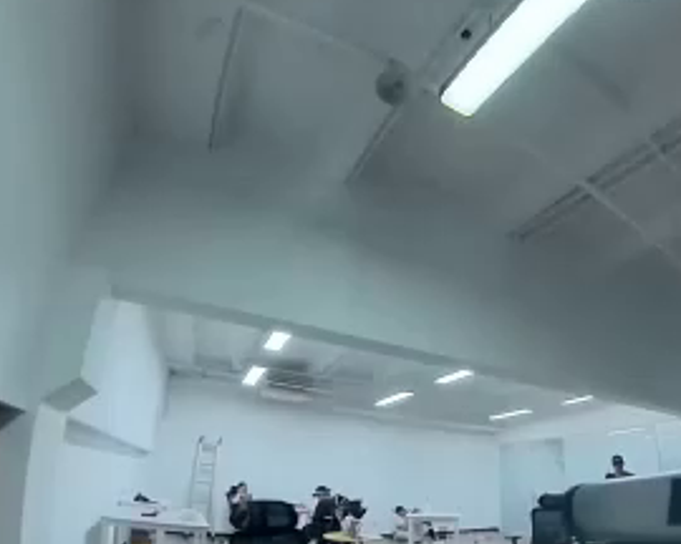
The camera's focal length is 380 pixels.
1. how far away is the point at <243, 260> from the camera in this shot
Roughly is fine.
~2.3 meters
2. depth from camera for the point at <346, 300>
Roughly is fine.
~2.4 meters
3. How far from the camera would you say the point at <276, 406> is? Roughly is fine.
~6.5 meters
4. The point at <409, 232> or the point at <641, 374>, which one's closer?
the point at <409, 232>
5. What distance is there between the point at <339, 416> and the point at <409, 192>? Roughly is fine.
~4.5 meters
